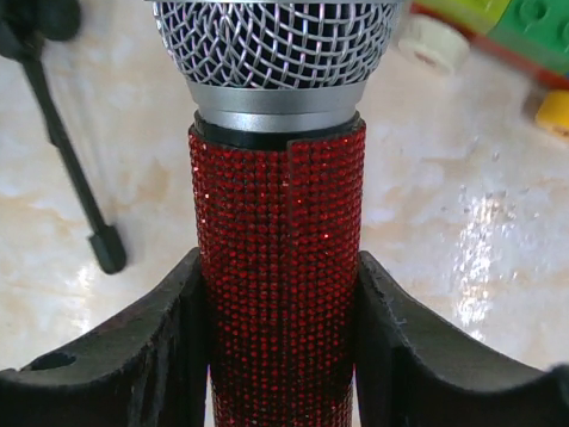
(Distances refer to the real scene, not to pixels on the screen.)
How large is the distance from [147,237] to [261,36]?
0.589ft

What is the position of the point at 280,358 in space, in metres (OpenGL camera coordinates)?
(-0.001, -0.030, -0.110)

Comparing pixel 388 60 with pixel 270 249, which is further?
pixel 388 60

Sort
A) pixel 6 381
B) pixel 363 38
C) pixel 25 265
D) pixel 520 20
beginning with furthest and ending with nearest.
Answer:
pixel 25 265, pixel 520 20, pixel 363 38, pixel 6 381

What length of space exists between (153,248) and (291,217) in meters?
0.164

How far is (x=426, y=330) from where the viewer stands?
88 mm

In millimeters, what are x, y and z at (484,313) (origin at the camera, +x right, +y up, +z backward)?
(89, -44, -227)

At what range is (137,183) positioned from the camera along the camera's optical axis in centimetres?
24.9

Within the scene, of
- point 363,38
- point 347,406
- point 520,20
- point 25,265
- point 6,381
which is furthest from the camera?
point 25,265

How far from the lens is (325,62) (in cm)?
9.0

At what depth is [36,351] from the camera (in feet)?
0.871

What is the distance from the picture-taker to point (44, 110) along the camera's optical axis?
0.753 feet

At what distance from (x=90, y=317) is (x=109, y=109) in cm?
10.3

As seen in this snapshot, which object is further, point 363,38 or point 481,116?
point 481,116

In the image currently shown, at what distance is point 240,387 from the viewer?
115 mm

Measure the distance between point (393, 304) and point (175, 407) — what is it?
44mm

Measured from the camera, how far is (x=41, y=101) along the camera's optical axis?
0.229 m

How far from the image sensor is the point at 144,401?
69 millimetres

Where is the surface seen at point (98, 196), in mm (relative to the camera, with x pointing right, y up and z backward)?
(-90, 9, -253)

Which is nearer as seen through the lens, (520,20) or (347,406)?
(347,406)

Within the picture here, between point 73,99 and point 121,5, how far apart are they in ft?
0.167

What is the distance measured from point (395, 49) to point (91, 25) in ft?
0.475

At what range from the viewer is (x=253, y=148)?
98 mm
